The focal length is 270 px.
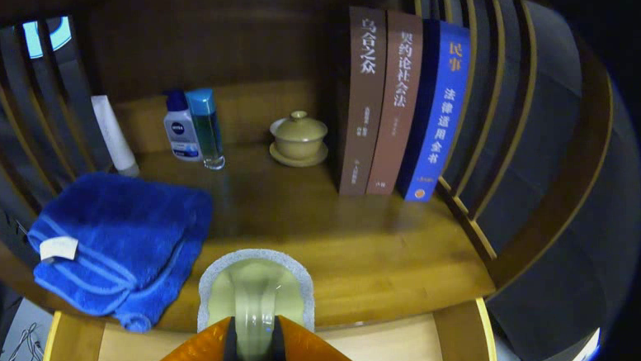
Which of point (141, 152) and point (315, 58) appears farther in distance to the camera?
point (141, 152)

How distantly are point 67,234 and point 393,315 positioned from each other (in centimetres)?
33.7

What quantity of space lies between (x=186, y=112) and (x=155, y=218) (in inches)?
7.88

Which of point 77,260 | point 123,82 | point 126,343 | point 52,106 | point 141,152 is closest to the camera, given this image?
point 77,260

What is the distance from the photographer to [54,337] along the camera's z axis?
13.1 centimetres

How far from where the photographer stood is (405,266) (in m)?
0.265

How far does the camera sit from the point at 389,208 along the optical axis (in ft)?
1.118

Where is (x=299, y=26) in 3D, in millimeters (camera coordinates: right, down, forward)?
(-14, -264, 342)

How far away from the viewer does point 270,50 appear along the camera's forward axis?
1.179 feet

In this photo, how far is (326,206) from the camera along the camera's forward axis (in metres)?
0.335

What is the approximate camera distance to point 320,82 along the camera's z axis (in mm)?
407

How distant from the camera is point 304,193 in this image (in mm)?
353

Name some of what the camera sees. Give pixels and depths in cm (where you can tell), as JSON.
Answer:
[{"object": "blue towel", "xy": [118, 242], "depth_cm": 18.7}, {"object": "open drawer", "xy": [381, 353], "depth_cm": 27.8}, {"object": "pale green sponge", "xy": [256, 292]}]

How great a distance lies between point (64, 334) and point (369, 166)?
1.473 feet

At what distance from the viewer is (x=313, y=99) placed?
42.6cm

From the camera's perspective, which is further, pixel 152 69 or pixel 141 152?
pixel 141 152

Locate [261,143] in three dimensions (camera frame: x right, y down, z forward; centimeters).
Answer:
(-10.0, -7.5, 45.7)

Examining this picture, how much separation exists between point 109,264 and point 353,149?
0.950ft
